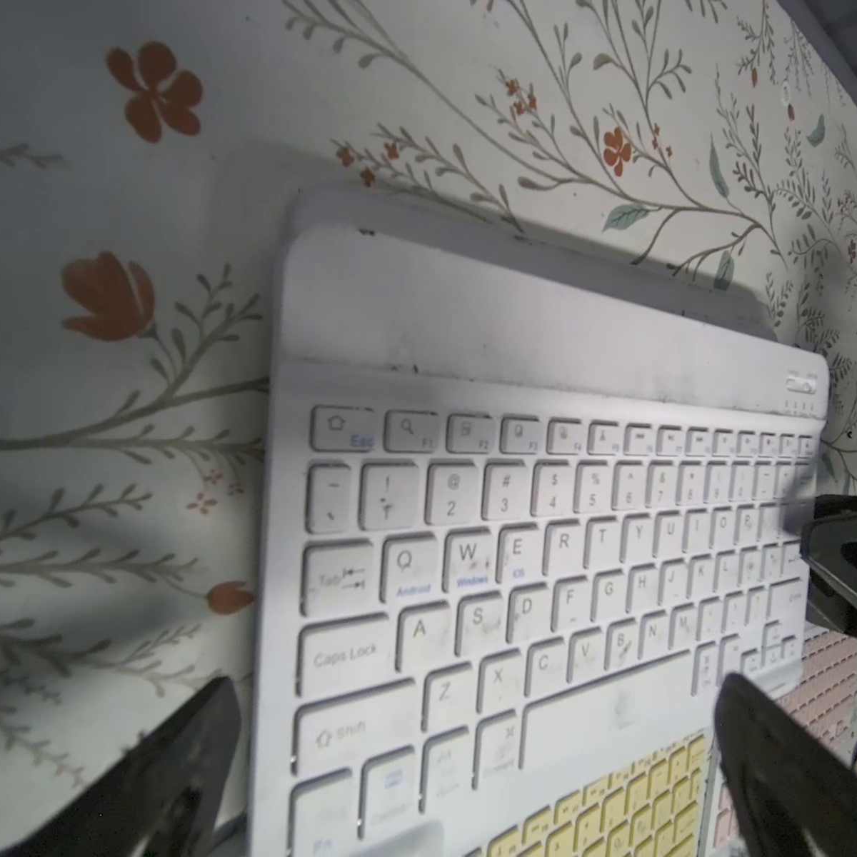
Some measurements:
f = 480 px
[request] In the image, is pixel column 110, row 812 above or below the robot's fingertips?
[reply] Below.
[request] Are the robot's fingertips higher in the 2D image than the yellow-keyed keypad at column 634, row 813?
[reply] Yes.
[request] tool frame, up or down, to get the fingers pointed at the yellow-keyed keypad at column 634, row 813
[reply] Down.
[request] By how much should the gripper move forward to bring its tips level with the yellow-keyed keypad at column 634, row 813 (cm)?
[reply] 6.2cm.
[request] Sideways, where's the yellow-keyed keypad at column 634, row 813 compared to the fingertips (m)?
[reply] Right by 0.076m.
